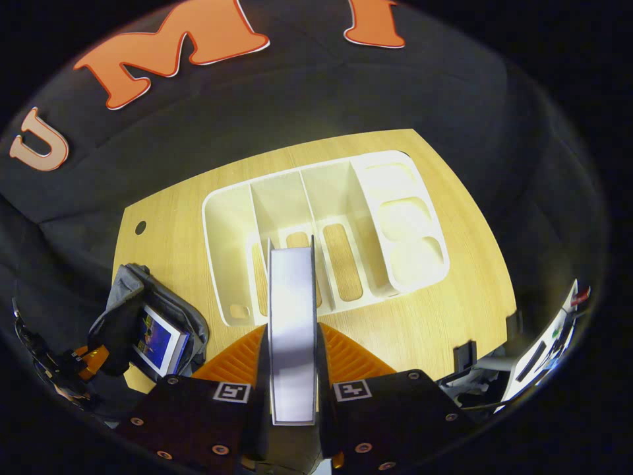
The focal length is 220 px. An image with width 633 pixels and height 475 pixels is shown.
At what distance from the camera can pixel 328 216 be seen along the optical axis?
1.448 ft

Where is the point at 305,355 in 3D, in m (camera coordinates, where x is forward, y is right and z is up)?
(0.112, -0.004, -0.082)

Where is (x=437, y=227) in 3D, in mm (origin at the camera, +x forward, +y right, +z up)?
(261, 170, 17)

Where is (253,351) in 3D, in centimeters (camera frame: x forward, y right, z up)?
(10.0, -3.3, -7.4)

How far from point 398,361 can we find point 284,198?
406 mm

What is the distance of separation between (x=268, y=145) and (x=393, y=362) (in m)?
0.671

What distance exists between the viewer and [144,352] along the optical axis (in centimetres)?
29.3

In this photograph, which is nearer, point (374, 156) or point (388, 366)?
point (388, 366)

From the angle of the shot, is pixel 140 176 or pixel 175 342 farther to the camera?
pixel 140 176

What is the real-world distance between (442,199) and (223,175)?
2.015 feet

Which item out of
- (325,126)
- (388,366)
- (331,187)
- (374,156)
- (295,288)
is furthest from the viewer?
(325,126)

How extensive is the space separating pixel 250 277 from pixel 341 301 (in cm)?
19.2

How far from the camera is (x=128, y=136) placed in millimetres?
296

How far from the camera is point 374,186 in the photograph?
0.298 metres

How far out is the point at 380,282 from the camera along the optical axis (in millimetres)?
323

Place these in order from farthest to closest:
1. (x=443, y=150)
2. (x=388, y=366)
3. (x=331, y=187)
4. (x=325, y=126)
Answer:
(x=443, y=150) > (x=325, y=126) > (x=331, y=187) > (x=388, y=366)

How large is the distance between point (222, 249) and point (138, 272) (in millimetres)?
355

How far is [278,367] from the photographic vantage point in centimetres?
10.6

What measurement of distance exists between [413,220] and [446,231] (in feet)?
0.698

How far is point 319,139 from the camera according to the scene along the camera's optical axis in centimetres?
56.9

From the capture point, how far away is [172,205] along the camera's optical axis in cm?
54.6

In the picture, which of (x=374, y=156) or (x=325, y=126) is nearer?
(x=374, y=156)

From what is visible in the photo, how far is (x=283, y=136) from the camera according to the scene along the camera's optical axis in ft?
1.702
